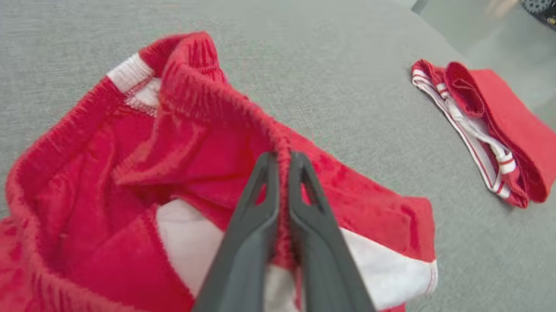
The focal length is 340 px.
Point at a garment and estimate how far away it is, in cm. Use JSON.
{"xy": [518, 153], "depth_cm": 33.3}
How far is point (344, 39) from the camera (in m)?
0.37
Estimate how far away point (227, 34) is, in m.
0.29
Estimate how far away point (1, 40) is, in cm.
19.9
